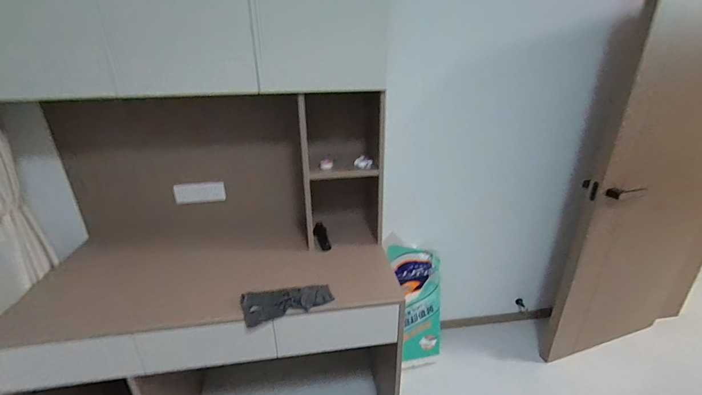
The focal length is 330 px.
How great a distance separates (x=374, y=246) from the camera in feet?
3.974

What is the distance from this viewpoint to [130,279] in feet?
4.115

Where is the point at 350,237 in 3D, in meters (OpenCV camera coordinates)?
(-0.004, 0.163, 1.359)

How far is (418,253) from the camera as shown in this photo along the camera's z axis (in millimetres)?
1423

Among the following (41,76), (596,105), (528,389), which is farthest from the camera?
(528,389)

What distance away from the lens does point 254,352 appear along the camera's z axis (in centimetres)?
113.8

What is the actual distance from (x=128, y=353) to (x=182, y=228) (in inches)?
20.33

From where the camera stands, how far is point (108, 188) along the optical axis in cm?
122.0

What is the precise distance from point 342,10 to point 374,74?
227 mm

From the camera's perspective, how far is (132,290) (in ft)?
4.099

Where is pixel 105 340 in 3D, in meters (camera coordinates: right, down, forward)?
(-0.708, 0.413, 0.956)

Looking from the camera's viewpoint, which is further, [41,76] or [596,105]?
[596,105]

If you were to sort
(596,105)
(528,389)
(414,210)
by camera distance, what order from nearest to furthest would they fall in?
(596,105) < (528,389) < (414,210)

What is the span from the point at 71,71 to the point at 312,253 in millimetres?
928

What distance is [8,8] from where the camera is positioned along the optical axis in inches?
33.23

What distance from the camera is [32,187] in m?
1.186

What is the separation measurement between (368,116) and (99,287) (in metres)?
1.165

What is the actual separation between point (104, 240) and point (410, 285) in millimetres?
1229

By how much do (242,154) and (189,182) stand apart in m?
0.239

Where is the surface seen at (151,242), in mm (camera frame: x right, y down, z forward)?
(-787, 179, 1305)

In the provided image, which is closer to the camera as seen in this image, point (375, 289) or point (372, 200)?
point (375, 289)

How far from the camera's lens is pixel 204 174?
4.522ft
